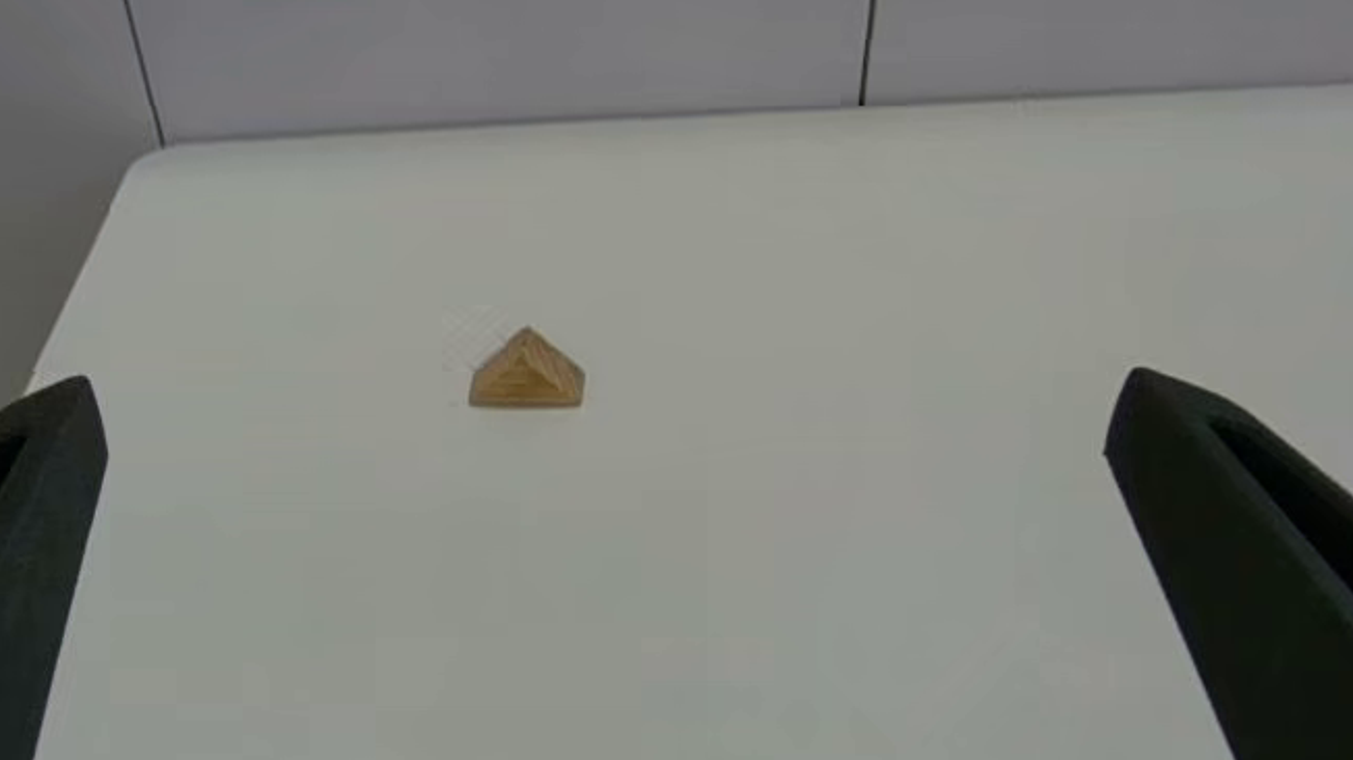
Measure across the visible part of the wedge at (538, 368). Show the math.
Actual size ~ 4.4 cm
Opposite edges: (476, 368), (580, 368)
Size in pixels = 580 - 476 = 104 px
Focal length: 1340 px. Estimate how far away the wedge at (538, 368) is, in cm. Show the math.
Distance from the camera = focal length * actual size / size in pixels = 1340 * 4.4 / 104 = 56.7 cm
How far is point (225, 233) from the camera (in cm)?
68.2
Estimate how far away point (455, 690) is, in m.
0.455
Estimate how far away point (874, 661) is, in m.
0.456
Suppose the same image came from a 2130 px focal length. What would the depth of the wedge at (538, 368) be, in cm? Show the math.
Distance from the camera = focal length * actual size / size in pixels = 2130 * 4.4 / 104 = 90.1 cm
